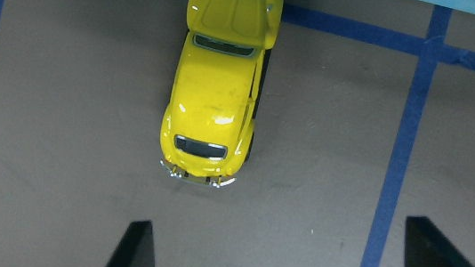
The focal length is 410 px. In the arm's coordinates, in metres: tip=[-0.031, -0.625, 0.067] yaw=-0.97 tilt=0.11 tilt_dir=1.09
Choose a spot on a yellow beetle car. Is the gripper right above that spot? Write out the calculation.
Yellow beetle car: pixel (235, 7)
Spot straight below the gripper: (274, 183)
Gap right in the picture ~ -0.018 m
Gap up in the picture ~ 0.094 m
Picture right, in the arm's axes = (cos(yaw), sin(yaw)) = (cos(-0.97), sin(-0.97)) = (0.565, -0.825)
Picture up, in the arm's axes = (-sin(yaw), cos(yaw)) = (0.825, 0.565)
Move = gap right * picture right + gap up * picture up = -0.018 * (0.565, -0.825) + 0.094 * (0.825, 0.565) = (0.067, 0.068) m
Target = tip + move = (-0.031, -0.625) + (0.067, 0.068) = (0.036, -0.557) m
Distance to move = sqrt(0.067**2 + 0.068**2) = 0.095 m
Lined up (within 0.02 m)? 0.095 >= 0.02, so no
